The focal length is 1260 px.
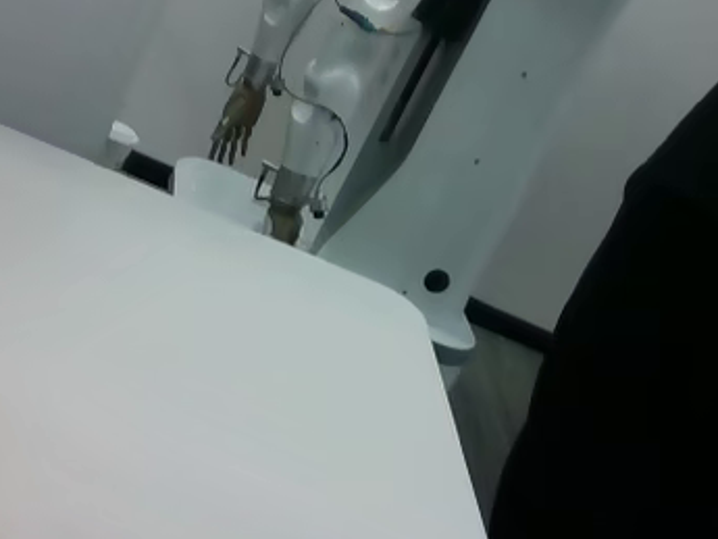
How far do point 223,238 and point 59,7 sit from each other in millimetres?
196

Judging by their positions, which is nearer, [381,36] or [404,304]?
[404,304]

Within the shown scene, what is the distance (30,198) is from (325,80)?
117.0 cm

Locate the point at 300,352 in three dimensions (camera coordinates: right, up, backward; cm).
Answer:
(-2.9, -4.2, -63.3)

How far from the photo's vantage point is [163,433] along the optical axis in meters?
0.510

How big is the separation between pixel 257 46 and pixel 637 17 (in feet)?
2.867

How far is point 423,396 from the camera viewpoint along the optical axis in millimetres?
657

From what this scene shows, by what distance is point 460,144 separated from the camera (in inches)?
80.27

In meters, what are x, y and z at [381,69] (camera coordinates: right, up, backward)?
(0.034, 0.298, -1.875)

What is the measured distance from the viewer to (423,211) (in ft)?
6.832

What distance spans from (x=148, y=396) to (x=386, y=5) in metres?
1.293

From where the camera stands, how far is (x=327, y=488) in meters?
0.533

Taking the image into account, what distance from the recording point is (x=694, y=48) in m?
2.730

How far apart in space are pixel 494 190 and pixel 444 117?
0.163 m

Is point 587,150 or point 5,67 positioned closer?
point 5,67

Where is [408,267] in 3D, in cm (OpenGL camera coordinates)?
(8.4, 0.4, -212.4)

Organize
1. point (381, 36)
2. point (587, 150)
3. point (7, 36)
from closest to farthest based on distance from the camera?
point (7, 36), point (381, 36), point (587, 150)

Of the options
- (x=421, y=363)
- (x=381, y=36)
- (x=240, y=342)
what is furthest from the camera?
(x=381, y=36)

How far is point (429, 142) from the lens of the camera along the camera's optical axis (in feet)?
6.655

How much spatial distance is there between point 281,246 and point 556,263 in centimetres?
223.5

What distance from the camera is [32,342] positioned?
523 millimetres

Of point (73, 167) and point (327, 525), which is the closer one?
point (327, 525)

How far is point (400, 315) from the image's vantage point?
74.1 centimetres
